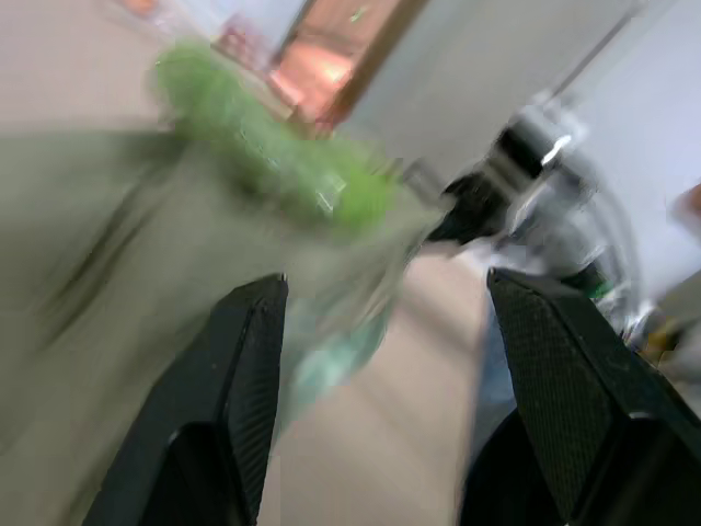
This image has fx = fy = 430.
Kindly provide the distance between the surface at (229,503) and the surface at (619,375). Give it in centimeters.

6.0

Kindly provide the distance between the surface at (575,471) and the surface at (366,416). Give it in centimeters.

26.9

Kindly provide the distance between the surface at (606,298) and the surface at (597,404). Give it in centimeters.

39.7

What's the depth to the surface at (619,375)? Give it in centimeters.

6.1

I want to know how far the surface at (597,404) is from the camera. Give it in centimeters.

6.1

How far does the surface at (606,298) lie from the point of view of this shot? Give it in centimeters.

40.3

